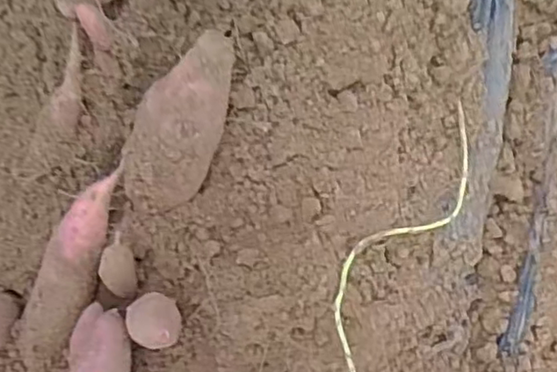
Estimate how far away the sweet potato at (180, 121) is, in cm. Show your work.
Opposite edges: (211, 30), (150, 212)
Physical size: about 18.1 cm
Size in pixels = sqrt((211 - 150)^2 + (212 - 30)^2) = 192 px
Focal length: about 630 px
Distance from the camera = focal length * physical size / size in pixels = 630 * 18.1 / 192 = 59.4 cm
